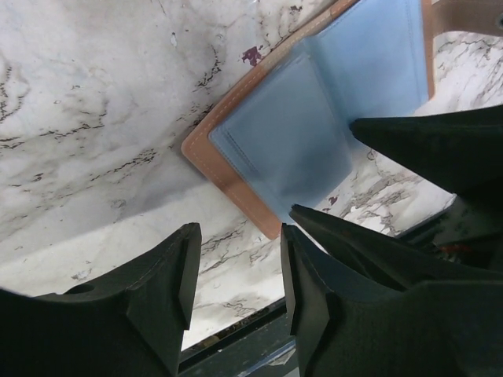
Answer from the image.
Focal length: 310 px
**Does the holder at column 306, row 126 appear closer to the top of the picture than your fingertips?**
Yep.

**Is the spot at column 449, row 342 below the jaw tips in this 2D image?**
Yep.

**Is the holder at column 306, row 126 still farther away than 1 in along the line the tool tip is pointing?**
yep

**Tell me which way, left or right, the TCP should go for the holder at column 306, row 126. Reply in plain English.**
To grasp the holder at column 306, row 126, the jaws have to slide right.

